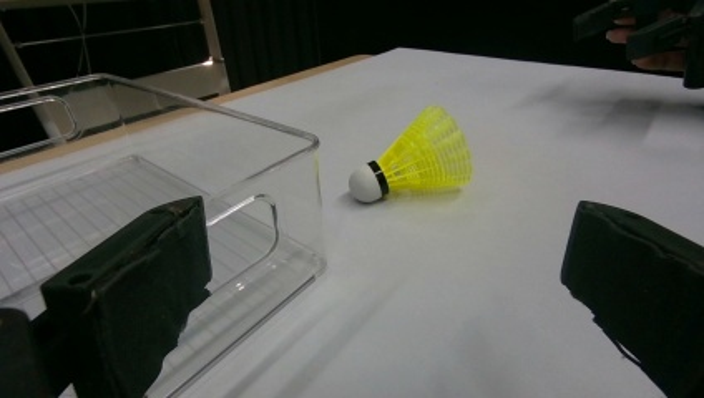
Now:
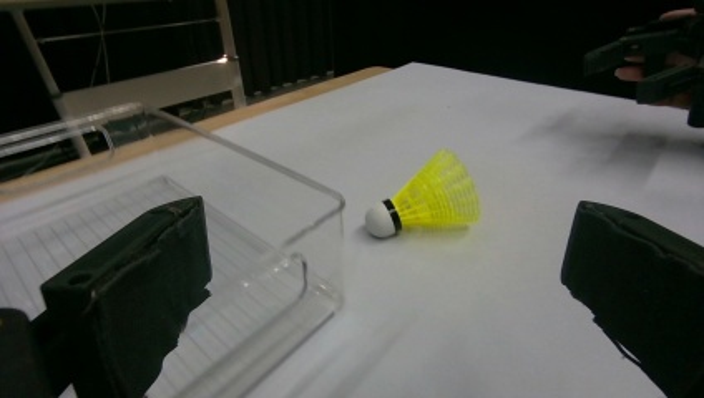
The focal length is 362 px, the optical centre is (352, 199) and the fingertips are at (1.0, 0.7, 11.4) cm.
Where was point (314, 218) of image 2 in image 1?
[283, 156]
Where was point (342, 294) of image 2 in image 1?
[324, 258]
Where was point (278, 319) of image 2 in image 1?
[250, 284]
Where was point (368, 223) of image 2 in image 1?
[352, 187]
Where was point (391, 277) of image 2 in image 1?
[377, 241]
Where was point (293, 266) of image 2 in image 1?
[257, 205]
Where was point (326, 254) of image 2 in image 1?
[303, 212]
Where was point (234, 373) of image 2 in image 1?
[201, 343]
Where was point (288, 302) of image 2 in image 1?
[258, 260]
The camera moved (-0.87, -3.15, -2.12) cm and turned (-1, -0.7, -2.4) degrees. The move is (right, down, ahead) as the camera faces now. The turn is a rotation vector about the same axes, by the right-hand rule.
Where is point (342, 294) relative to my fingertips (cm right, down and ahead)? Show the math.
In image 1: (324, 258)
Lens distortion: small
With the camera's turn undone = (324, 258) rotated by (1, 0.7, 2.4) degrees = (326, 250)
Shift in y = 250 - 294 = -44 px
Pixels from centre = 250 - 199 = 51 px
Depth = (focal length * move down - pixels from centre * move ahead) / shift = (362 * (-3.15) - 51 * (-2.12)) / (-44) = (-1140.3 - (-108.12)) / (-44) = -1032.18 / (-44) = 23.5 cm
Right of the camera = (x - centre x) * depth / focal length = (342 - 352) * 23.5 / 362 = -0.6 cm
Down from the camera = (y - centre y) * depth / focal length = (294 - 199) * 23.5 / 362 = 6.2 cm
Offset = (right, down, depth) - fingertips = (-0.6, 6.2, 23.5) - (1.0, 0.7, 11.4) = (-1.6, 5.5, 12.1) cm
Between the fingers? no
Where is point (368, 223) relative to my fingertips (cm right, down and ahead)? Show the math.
In image 1: (352, 187)
Lens distortion: small
With the camera's turn undone = (352, 187) rotated by (1, 0.7, 2.4) degrees = (357, 181)
Shift in y = 181 - 223 = -42 px
Pixels from centre = 181 - 199 = -18 px
Depth = (focal length * move down - pixels from centre * move ahead) / shift = (362 * (-3.15) - (-18) * (-2.12)) / (-42) = (-1140.3 - 38.16) / (-42) = -1178.46 / (-42) = 28.1 cm
Right of the camera = (x - centre x) * depth / focal length = (368 - 352) * 28.1 / 362 = 1.2 cm
Down from the camera = (y - centre y) * depth / focal length = (223 - 199) * 28.1 / 362 = 1.9 cm
Offset = (right, down, depth) - fingertips = (1.2, 1.9, 28.1) - (1.0, 0.7, 11.4) = (0.2, 1.2, 16.7) cm
Between the fingers? no
